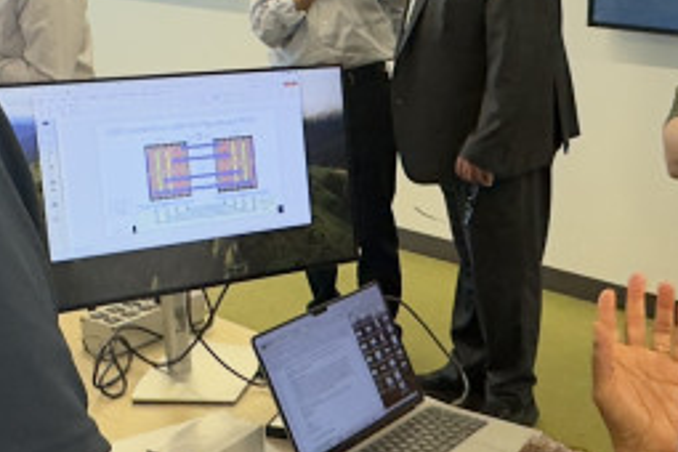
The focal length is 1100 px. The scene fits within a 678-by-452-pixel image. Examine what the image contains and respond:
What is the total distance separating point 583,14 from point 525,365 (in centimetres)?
131

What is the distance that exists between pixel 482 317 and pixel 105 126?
1.84 meters

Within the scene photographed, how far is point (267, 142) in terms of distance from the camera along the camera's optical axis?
5.36ft

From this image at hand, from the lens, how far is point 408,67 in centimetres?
313

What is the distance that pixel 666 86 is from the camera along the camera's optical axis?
11.8 feet

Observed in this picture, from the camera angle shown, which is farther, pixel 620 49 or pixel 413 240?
pixel 413 240

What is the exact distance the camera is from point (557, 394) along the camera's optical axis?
331 cm

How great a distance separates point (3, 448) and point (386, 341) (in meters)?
0.92

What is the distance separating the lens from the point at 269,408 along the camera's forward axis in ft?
5.55

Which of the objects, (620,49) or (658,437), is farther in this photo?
(620,49)

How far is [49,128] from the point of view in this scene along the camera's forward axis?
1489 mm

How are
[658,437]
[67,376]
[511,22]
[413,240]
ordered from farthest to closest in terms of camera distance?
[413,240] > [511,22] > [658,437] > [67,376]

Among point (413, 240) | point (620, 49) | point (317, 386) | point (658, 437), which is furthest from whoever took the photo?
point (413, 240)

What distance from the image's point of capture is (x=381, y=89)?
3665 millimetres

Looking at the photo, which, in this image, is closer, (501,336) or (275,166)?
(275,166)

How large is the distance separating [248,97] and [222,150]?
0.09 metres

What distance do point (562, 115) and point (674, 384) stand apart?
6.57ft

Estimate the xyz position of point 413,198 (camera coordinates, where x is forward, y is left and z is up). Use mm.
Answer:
(4540, -310, 116)

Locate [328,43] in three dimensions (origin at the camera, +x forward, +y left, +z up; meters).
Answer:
(3.62, 0.03, 0.60)

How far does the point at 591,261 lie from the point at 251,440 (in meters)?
2.64

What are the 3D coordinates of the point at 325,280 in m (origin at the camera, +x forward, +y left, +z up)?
(3.86, 0.05, -0.19)

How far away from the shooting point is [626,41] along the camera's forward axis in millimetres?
3676

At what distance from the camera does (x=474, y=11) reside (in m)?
2.93
